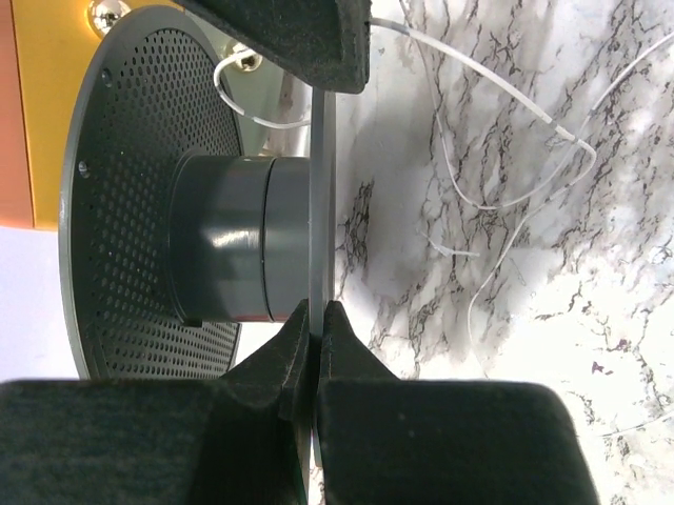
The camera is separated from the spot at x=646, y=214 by 18.1 centimetres.
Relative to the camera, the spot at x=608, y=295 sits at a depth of 19.6 centimetres.
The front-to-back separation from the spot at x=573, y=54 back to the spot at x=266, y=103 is 10.5 centimetres.
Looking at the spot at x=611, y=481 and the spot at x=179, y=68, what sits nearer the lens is the spot at x=179, y=68.
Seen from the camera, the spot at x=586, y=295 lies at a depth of 20.2 centimetres.
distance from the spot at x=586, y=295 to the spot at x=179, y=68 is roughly 21.2 centimetres
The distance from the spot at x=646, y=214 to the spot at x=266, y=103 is 23.8 centimetres.
